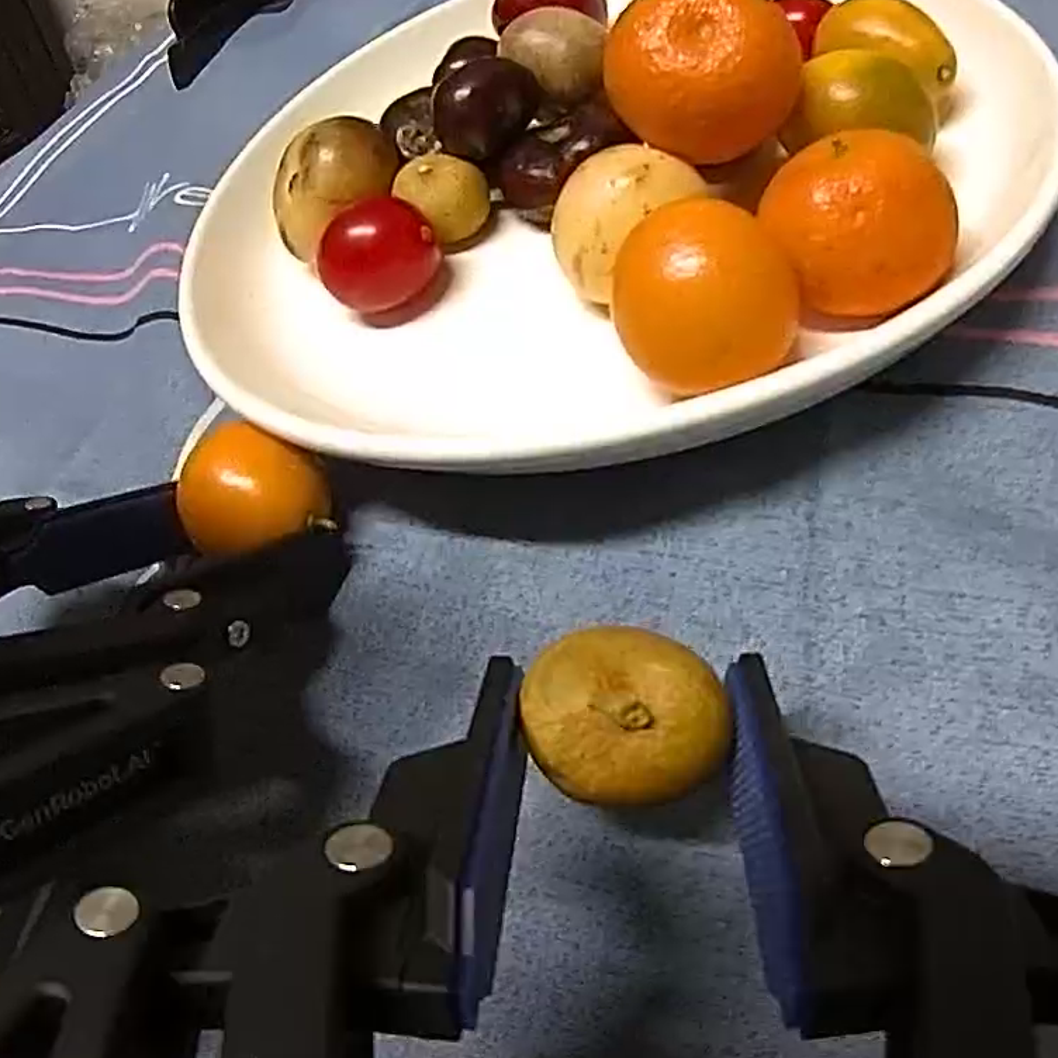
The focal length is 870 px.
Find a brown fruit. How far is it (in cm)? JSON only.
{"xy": [623, 715], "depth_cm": 10.3}
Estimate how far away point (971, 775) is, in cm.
12.6
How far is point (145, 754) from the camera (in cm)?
10.0
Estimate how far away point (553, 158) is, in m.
0.220
